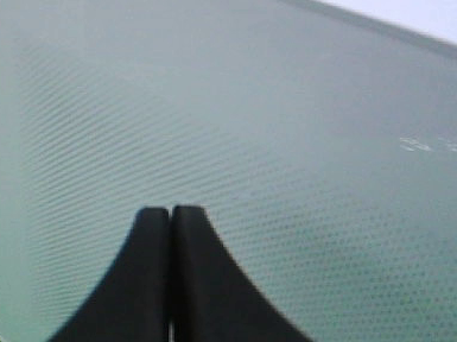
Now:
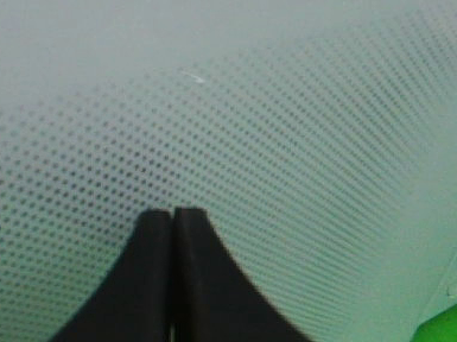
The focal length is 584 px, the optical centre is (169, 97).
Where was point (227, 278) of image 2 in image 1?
on the gripper
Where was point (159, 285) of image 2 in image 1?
on the gripper
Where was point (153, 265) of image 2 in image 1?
on the gripper
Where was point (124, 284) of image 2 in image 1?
on the gripper
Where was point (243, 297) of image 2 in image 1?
on the gripper
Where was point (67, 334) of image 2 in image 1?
on the gripper
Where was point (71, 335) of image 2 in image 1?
on the gripper
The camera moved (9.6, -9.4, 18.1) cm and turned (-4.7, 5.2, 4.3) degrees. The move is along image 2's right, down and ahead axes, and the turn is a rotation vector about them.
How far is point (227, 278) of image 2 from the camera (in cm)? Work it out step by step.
Match in image 1: it moves with the camera, so can't triangulate
Depth by eye ≈ 8.8 cm
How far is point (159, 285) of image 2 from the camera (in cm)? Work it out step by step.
Match in image 1: it moves with the camera, so can't triangulate
Depth by eye ≈ 8.8 cm
